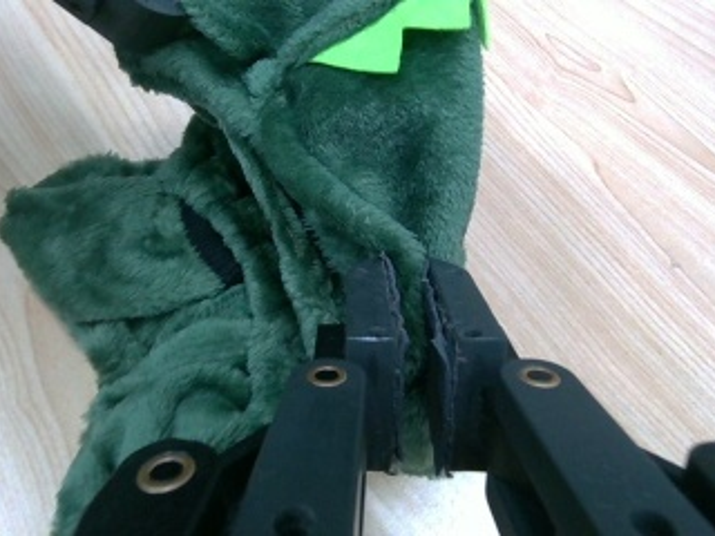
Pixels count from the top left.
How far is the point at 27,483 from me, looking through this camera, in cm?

15.3

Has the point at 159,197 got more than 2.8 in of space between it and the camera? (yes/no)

Yes

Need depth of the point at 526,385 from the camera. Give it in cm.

6.7

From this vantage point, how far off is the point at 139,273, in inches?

6.4

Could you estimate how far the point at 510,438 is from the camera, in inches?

2.5

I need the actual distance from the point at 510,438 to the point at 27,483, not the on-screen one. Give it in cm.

16.0

